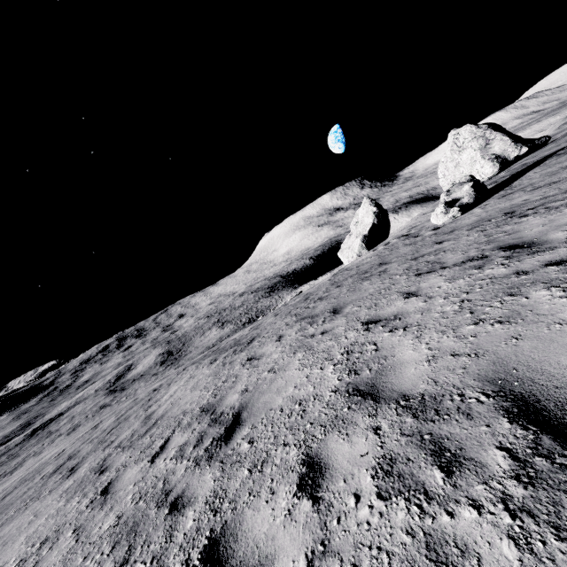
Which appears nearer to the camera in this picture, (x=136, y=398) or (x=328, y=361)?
(x=328, y=361)

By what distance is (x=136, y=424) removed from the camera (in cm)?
873

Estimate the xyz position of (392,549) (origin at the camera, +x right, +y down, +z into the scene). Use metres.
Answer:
(0.67, 1.64, 1.75)

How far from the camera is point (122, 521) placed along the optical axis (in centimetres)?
386

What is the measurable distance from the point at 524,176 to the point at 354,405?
13418 mm

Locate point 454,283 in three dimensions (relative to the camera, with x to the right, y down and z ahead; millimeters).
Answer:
(3012, 8, 4980)

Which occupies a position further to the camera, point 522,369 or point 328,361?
point 328,361

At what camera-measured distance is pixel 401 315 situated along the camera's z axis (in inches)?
195

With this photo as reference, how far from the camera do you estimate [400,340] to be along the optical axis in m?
4.15

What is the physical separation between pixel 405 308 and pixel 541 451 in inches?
137

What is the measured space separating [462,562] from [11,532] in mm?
8676

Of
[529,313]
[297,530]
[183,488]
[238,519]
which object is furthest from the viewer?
[183,488]

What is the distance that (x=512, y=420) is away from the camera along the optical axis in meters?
2.08

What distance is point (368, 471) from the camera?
2371mm

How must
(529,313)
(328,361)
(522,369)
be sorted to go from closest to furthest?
1. (522,369)
2. (529,313)
3. (328,361)

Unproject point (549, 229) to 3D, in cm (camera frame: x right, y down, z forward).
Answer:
(465, -95, 495)

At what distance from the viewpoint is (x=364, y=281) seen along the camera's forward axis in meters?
9.52

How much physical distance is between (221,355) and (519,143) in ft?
96.5

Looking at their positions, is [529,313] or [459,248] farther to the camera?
[459,248]

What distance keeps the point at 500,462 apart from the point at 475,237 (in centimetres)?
664

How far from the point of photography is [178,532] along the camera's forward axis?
9.93 ft

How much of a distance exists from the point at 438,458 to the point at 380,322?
3.22 metres

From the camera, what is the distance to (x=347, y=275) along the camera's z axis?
43.6 feet
